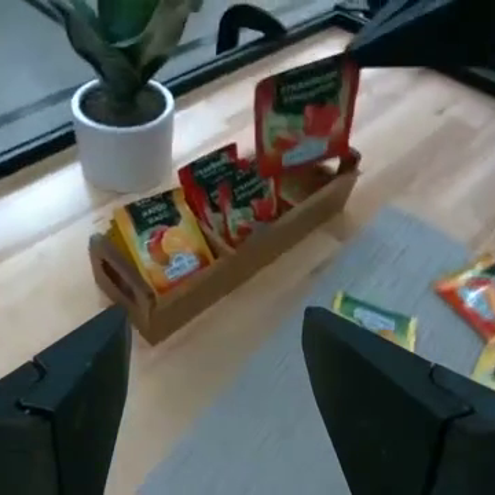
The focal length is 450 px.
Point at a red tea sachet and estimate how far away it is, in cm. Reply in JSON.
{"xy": [305, 113], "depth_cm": 25.2}
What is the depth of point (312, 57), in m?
0.628
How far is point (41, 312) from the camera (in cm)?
35.2
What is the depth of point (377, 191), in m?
0.462
